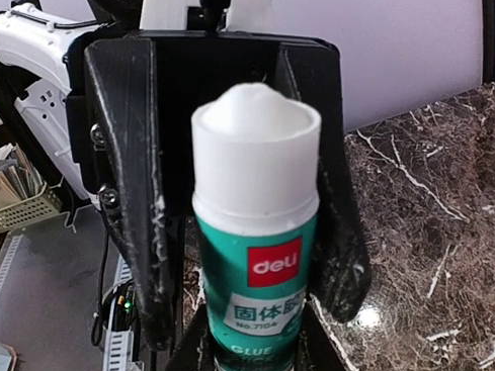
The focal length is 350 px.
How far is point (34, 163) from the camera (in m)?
0.650
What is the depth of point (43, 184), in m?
0.689
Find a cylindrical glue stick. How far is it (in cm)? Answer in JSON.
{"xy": [256, 136], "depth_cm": 5.0}
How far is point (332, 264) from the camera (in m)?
0.061
